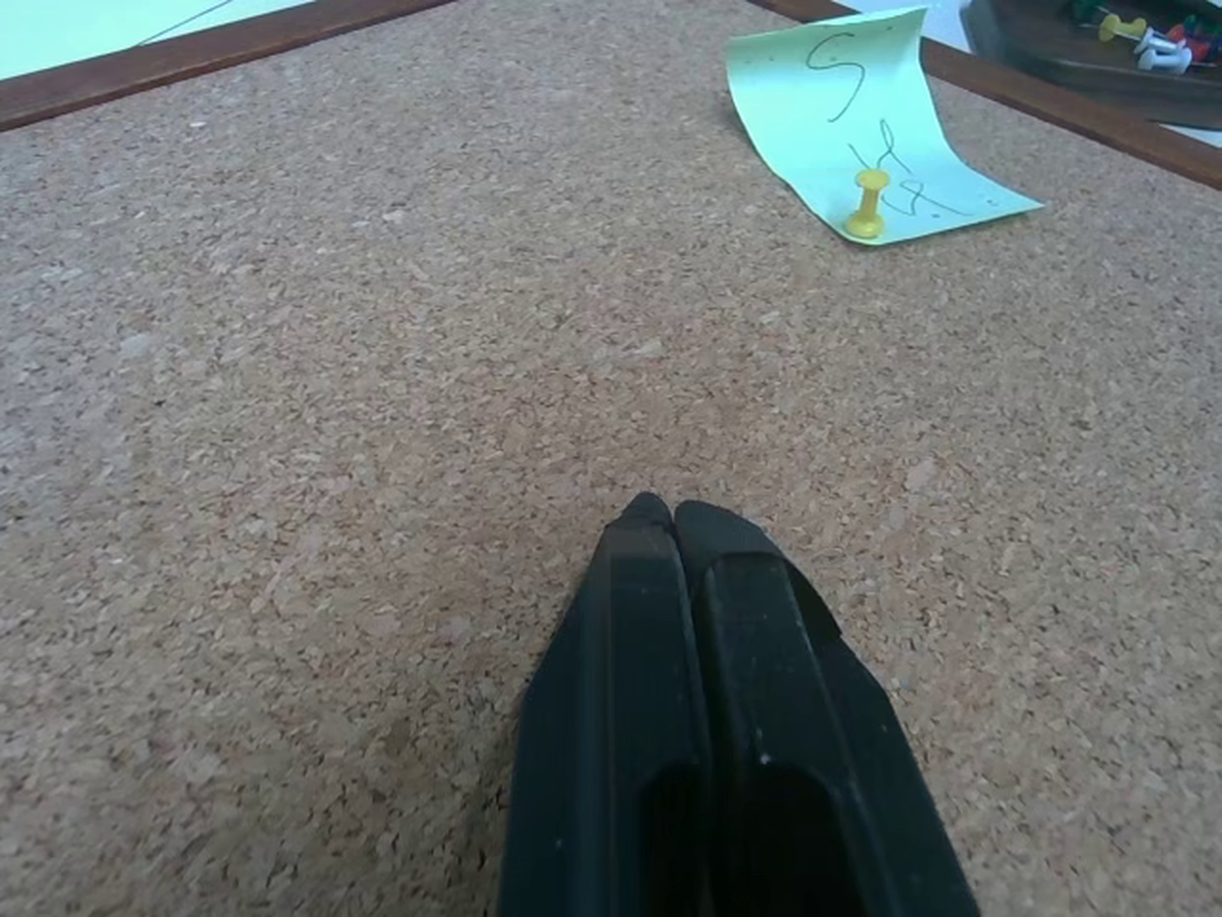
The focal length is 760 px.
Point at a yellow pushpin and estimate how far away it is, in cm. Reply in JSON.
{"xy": [863, 224], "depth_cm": 15.7}
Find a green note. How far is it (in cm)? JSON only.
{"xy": [829, 94], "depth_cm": 18.8}
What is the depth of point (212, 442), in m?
0.112
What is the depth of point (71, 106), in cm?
16.7
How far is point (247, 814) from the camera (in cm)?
8.1
